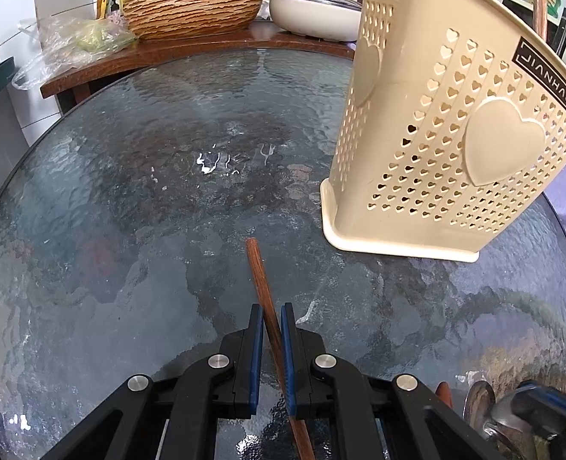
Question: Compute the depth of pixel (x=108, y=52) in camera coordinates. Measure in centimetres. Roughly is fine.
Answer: Around 42 cm

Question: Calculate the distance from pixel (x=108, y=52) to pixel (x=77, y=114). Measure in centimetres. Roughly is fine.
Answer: Around 36 cm

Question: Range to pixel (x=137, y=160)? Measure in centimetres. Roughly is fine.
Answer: Around 20 cm

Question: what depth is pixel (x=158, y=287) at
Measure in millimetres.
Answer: Around 133 mm

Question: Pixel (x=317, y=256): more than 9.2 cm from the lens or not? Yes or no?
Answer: Yes

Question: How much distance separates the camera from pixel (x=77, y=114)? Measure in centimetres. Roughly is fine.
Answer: Around 25 cm

